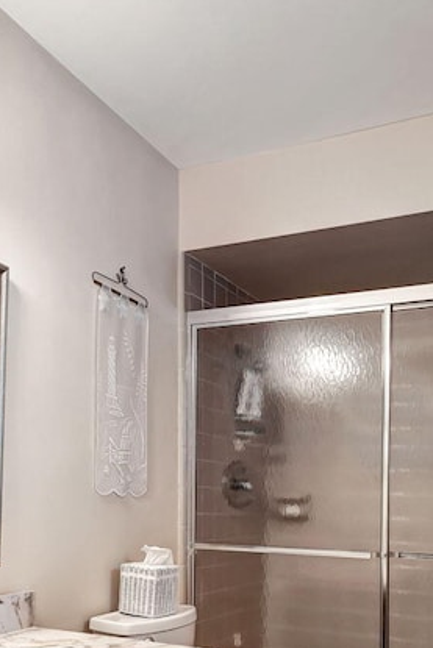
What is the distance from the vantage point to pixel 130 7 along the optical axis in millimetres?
2182

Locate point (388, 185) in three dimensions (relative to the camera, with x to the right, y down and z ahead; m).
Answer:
(0.59, -0.46, 2.73)

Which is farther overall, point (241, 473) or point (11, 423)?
point (241, 473)

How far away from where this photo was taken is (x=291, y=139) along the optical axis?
288cm

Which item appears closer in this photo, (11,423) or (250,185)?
(11,423)

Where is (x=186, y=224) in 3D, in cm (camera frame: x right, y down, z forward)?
(-12, -37, 307)

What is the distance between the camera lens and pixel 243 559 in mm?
2739

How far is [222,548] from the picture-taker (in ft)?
9.11

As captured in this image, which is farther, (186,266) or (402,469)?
(186,266)

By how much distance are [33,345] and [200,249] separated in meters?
1.07

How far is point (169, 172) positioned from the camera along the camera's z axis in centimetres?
305

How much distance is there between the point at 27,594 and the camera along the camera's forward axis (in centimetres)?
191

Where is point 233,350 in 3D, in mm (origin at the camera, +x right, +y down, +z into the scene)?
(66, 118, 2946)

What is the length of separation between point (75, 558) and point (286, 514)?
34.6 inches

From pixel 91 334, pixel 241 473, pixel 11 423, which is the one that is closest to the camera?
pixel 11 423

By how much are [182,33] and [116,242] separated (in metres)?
0.66

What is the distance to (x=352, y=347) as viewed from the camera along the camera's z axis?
273cm

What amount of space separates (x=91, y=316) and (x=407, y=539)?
1296 mm

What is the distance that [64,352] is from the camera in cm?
224

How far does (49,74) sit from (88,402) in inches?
37.9

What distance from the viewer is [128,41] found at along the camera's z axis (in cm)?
232

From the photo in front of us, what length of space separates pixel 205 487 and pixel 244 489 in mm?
156

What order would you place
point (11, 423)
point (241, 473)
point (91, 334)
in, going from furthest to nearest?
1. point (241, 473)
2. point (91, 334)
3. point (11, 423)
